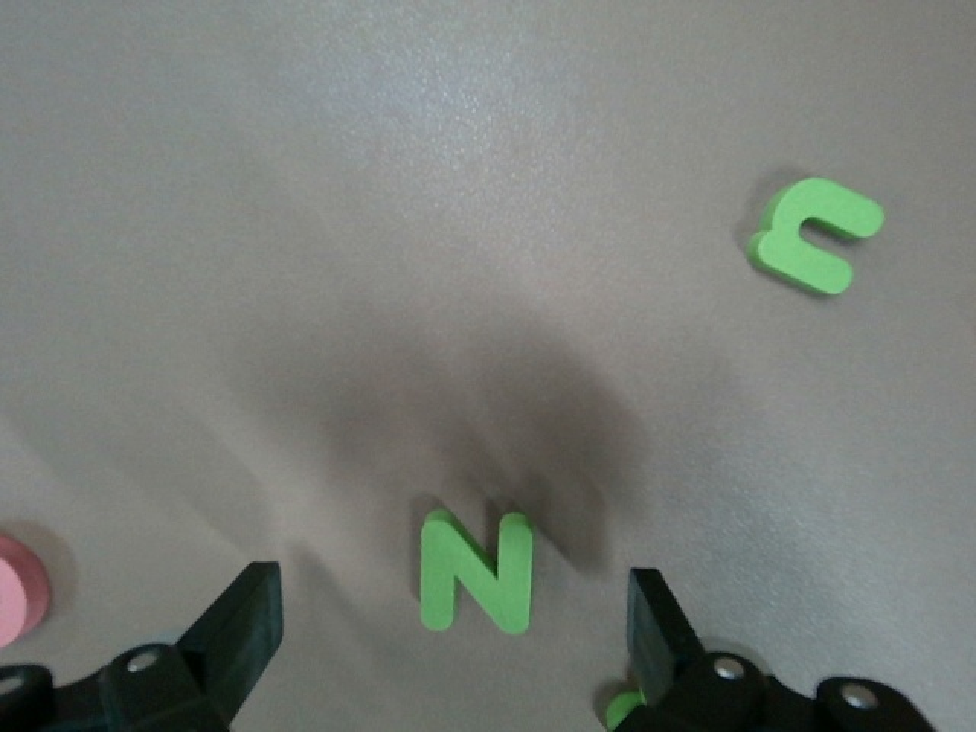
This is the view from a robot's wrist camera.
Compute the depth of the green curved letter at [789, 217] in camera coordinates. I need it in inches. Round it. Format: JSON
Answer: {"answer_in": 6}
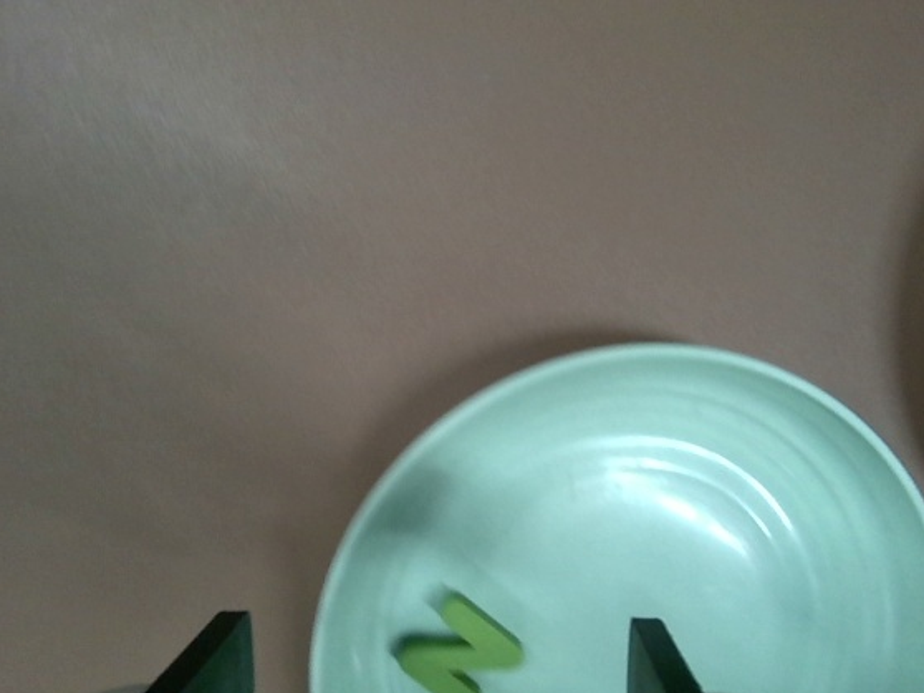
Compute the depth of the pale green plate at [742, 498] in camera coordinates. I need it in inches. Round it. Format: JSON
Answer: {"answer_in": 8}
